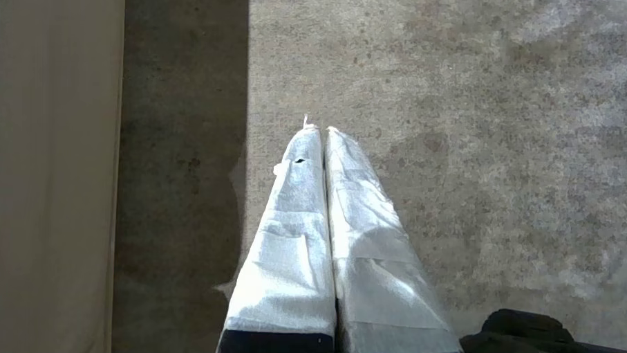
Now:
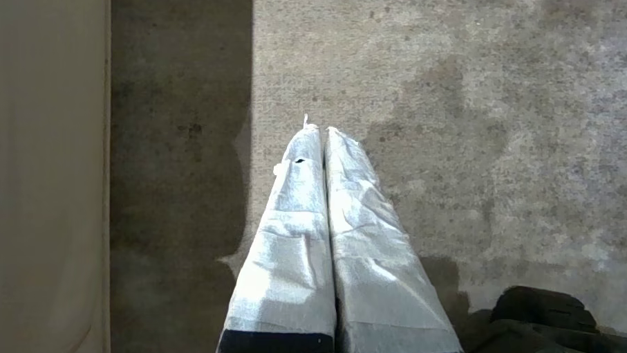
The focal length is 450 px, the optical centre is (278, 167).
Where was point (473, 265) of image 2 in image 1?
[457, 291]
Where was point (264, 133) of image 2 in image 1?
[258, 166]
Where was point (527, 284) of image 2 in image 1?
[509, 307]
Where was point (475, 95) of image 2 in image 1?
[451, 132]
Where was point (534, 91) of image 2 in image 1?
[504, 127]
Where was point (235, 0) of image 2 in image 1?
[232, 47]
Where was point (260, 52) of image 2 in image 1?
[255, 93]
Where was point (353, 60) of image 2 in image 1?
[339, 100]
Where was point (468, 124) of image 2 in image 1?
[446, 158]
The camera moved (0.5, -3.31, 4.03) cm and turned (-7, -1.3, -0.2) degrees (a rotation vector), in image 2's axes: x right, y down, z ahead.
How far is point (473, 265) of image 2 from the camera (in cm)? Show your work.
Match in image 1: (457, 291)
Lens distortion: small
Corrected for the turn = (457, 291) rotated by (7, 1.3, 0.2) degrees = (464, 235)
Disparity in y = 235 - 265 = -30 px
Pixels from centre = 235 - 167 = 68 px
Depth = (focal length × move down - pixels from centre × move ahead) / disparity = (450 × (-3.31) - 68 × 4.03) / (-30) = (-1489.5 - 274.04) / (-30) = -1763.54 / (-30) = 58.8 cm
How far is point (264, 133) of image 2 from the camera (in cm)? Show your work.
Match in image 1: (258, 166)
Lens distortion: small
Corrected for the turn = (258, 166) rotated by (7, 1.3, 0.2) degrees = (268, 111)
Disparity in y = 111 - 133 = -22 px
Pixels from centre = 111 - 167 = -56 px
Depth = (focal length × move down - pixels from centre × move ahead) / disparity = (450 × (-3.31) - (-56) × 4.03) / (-22) = (-1489.5 - (-225.68)) / (-22) = -1263.82 / (-22) = 57.4 cm
